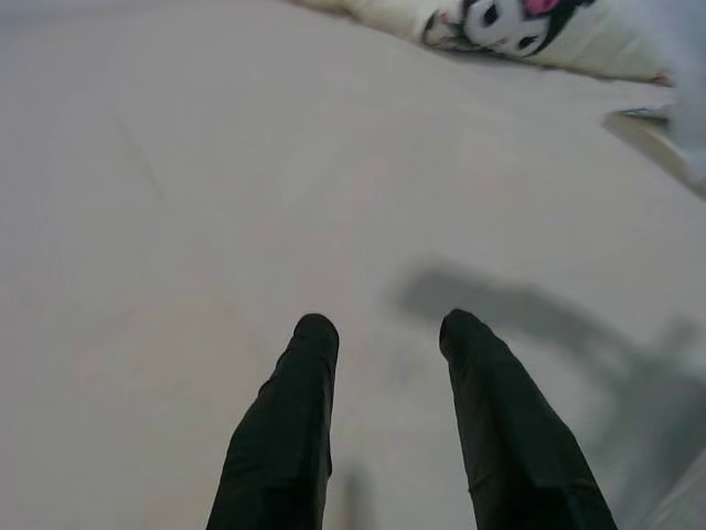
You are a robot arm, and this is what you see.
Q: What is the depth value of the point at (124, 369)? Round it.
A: Approx. 22 cm
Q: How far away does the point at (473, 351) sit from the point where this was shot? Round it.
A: Approx. 9 cm
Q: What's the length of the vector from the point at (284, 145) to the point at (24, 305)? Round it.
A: Approx. 22 cm
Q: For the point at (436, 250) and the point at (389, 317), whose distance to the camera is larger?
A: The point at (436, 250)
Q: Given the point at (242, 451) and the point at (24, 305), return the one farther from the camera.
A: The point at (24, 305)
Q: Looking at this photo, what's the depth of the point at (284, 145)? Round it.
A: Approx. 39 cm
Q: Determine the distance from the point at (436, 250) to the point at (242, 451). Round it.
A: Approx. 24 cm
